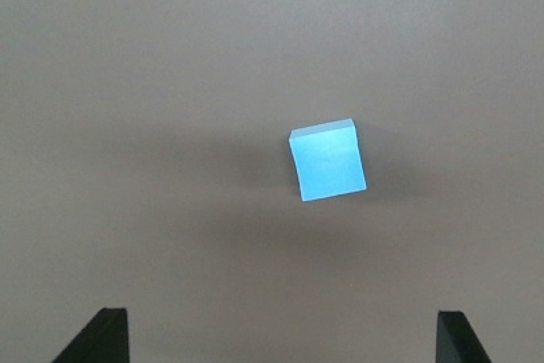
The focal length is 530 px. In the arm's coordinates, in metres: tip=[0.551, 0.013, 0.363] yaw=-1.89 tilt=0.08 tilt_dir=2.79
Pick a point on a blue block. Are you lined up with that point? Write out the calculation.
Blue block: pixel (327, 154)
Where the gripper would land: (308, 122)
Offset right in the picture ≈ 0.018 m
Offset up in the picture ≈ -0.022 m
Picture right, in the arm's axes = (cos(yaw), sin(yaw)) = (cos(-1.89), sin(-1.89)) = (-0.314, -0.949)
Picture up, in the arm's axes = (-sin(yaw), cos(yaw)) = (0.949, -0.314)
Move = offset right × picture right + offset up × picture up = 0.018 × (-0.314, -0.949) + (-0.022) × (0.949, -0.314) = (-0.027, -0.010) m
Target = tip + move = (0.551, 0.013) + (-0.027, -0.010) = (0.524, 0.003) m
Distance to move = √((-0.027)² + (-0.010)²) = 0.029 m
Lined up (within 0.02 m)? 0.029 ≥ 0.02, so no
